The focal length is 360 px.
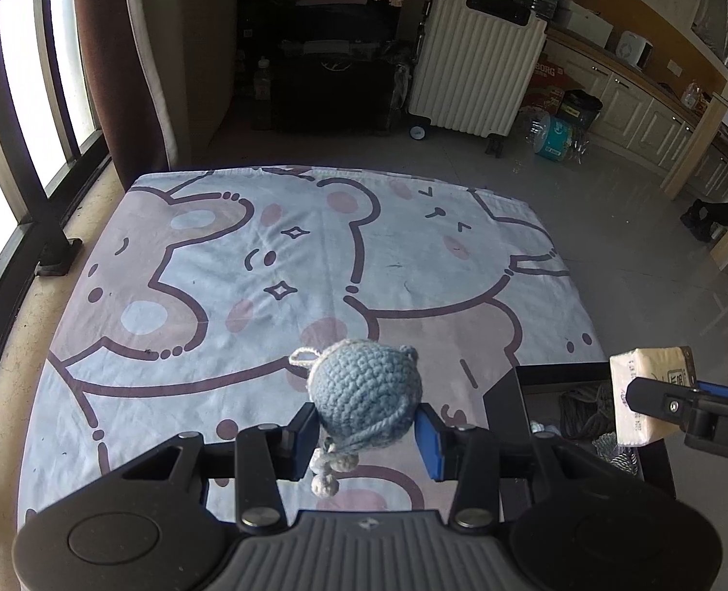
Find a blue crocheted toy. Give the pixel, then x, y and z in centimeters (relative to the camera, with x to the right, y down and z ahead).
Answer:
[364,391], at (0.0, 3.7, 13.6)

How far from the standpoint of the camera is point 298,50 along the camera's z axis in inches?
33.40

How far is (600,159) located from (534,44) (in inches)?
35.67

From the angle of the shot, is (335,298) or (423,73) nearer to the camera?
(335,298)

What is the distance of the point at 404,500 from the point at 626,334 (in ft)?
2.46

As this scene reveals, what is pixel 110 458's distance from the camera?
10.32 inches

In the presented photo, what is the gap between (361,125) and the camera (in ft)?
3.30

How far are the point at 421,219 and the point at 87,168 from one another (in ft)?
2.05

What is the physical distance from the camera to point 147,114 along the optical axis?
0.46 m

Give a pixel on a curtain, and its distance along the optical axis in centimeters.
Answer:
(122, 72), 37.2 centimeters

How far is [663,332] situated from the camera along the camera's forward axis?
75.0 centimetres

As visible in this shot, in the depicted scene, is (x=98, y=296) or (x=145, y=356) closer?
(x=145, y=356)

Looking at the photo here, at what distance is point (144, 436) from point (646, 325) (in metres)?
1.08

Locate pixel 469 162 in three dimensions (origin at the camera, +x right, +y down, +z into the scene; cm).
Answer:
(33.1, -42.8, 105.9)

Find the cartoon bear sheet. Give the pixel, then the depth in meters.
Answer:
(214, 275), 0.414 meters

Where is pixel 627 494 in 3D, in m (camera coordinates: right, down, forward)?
(0.057, 0.041, 0.053)

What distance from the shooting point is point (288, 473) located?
97 millimetres

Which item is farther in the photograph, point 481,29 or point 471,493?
point 481,29

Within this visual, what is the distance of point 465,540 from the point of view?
0.05 m

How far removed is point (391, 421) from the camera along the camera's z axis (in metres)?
0.13

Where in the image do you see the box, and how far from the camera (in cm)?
(562, 374), 33.7 cm

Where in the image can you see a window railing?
(25,178)

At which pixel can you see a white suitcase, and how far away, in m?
[475,62], 0.887 m
